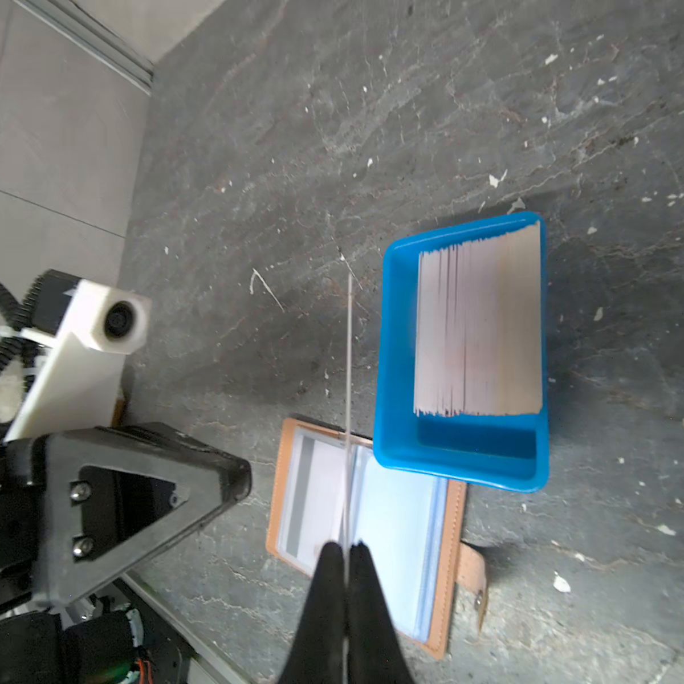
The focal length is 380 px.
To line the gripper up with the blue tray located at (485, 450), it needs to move 81 mm to the right.
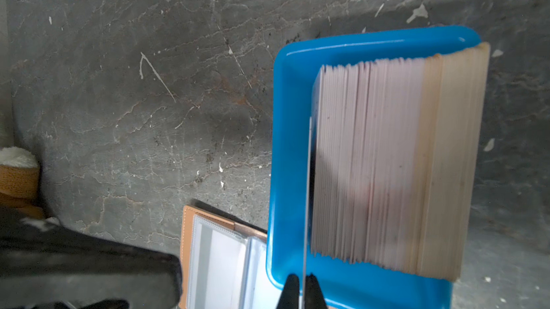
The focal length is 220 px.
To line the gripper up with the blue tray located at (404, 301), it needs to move 53 mm to the right.
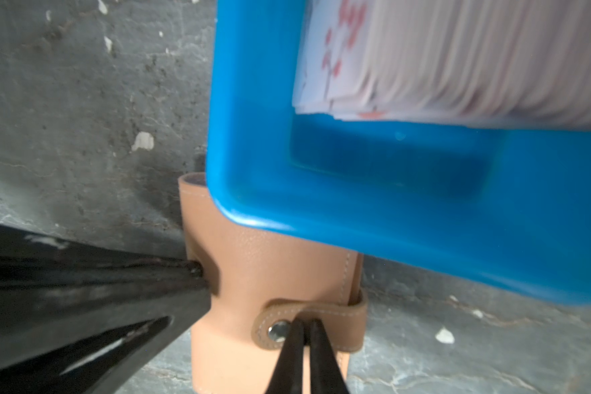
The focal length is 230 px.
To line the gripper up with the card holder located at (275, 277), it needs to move 14 mm to the left.
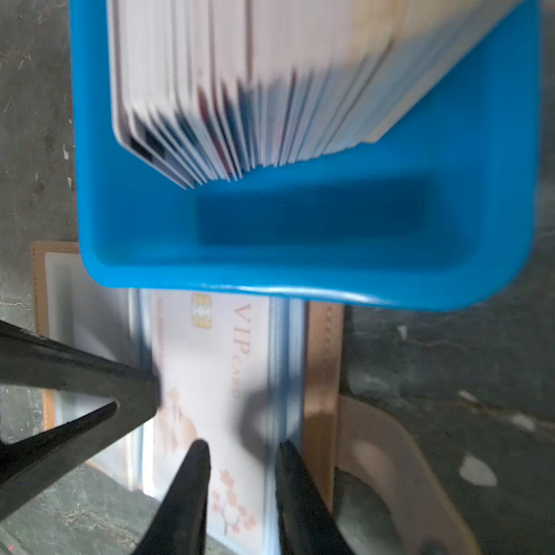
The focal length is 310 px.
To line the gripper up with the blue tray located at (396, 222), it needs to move 40 mm to the right.
